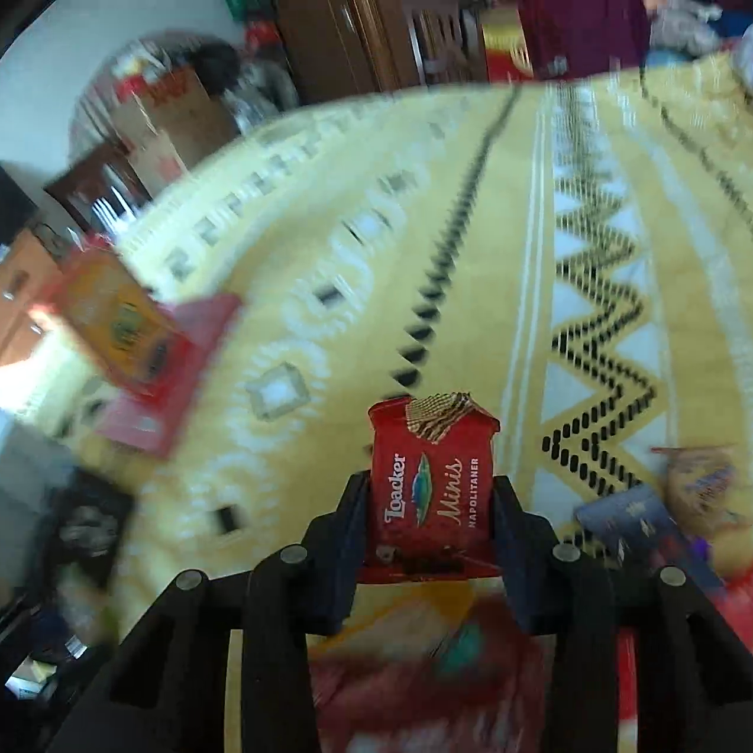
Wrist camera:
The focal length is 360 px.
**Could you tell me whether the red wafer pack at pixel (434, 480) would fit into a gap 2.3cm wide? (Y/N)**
N

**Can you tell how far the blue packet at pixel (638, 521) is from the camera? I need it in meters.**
0.154m

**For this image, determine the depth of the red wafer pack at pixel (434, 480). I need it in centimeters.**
11.3cm

